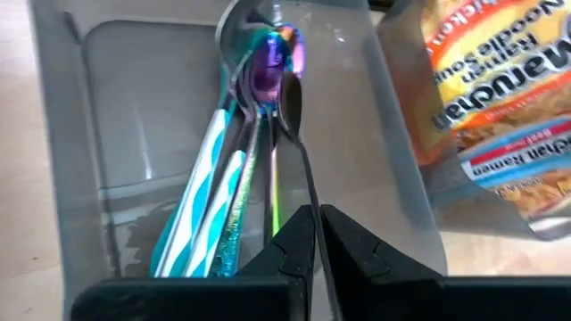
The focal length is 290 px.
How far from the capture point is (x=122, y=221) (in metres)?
0.146

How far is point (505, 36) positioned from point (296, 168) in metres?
0.138

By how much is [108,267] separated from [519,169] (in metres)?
0.226

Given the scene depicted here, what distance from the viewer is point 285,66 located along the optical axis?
0.564 feet

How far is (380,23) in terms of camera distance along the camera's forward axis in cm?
23.6

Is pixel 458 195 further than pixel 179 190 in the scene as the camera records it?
Yes

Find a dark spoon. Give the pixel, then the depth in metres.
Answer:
[290,98], 0.167 metres

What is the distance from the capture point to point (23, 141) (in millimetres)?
137

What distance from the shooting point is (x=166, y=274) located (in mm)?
129

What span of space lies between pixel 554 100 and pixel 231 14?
0.178 metres

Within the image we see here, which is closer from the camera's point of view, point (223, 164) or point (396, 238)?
point (223, 164)

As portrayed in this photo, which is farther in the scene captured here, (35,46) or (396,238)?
(396,238)

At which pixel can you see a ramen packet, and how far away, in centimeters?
(500, 106), 16.6 centimeters

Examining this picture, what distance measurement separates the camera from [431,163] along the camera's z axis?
0.664 feet

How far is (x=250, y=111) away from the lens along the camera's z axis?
0.168 metres

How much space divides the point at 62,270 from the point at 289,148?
13.1cm

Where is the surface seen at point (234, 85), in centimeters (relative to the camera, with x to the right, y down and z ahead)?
(-3.1, -4.5, 16.6)

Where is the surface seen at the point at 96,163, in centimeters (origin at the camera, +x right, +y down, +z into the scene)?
(-9.8, 0.0, 14.7)

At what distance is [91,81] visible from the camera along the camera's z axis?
0.510ft
